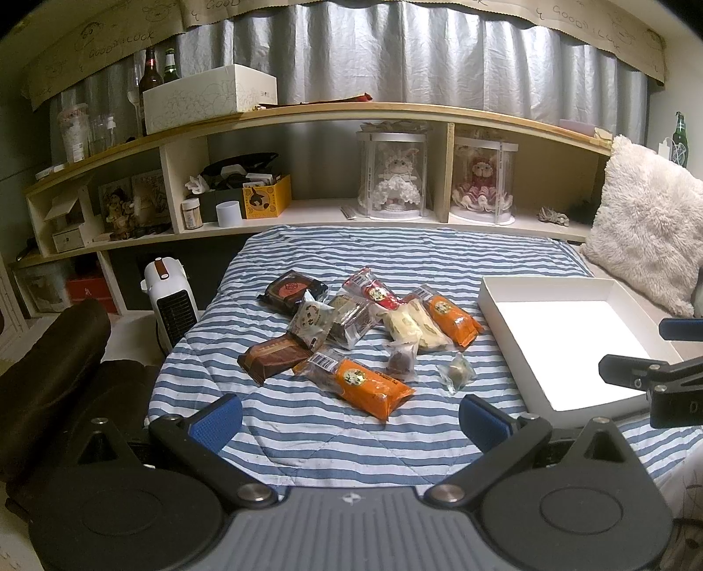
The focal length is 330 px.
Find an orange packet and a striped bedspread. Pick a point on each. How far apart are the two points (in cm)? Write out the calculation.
Orange packet: pixel (377, 393), depth ≈ 33.8 cm
Striped bedspread: pixel (301, 435), depth ≈ 31.6 cm
Difference across the image ≈ 8.7 cm
Depth difference = 33.8 - 31.6 = 2.2 cm
Straight-line distance = sqrt(difference across the image^2 + depth difference^2) = sqrt(8.7^2 + 2.2^2) = 9.0 cm
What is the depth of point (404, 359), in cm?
38.2
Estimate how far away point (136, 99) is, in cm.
61.5
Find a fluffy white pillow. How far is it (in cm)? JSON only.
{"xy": [628, 248], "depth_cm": 55.8}
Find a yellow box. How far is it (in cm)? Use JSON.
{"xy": [262, 201], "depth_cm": 79.9}
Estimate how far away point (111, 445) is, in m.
0.07
